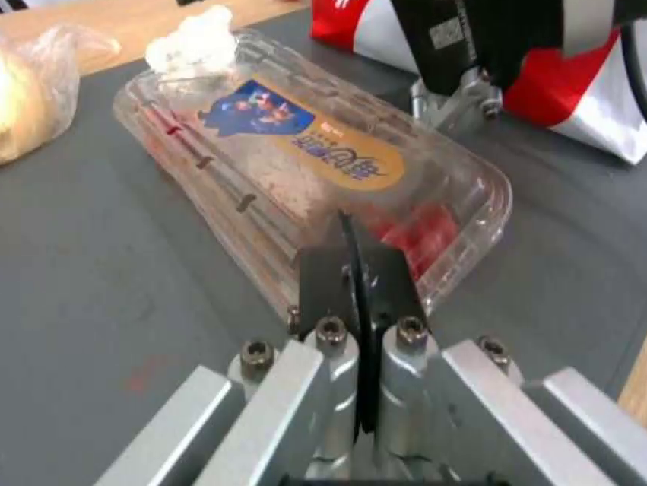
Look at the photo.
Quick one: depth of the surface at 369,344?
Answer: 102 millimetres
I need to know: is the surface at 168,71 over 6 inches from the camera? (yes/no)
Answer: Yes
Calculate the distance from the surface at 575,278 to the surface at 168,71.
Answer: 272 millimetres
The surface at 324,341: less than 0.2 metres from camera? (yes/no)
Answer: Yes
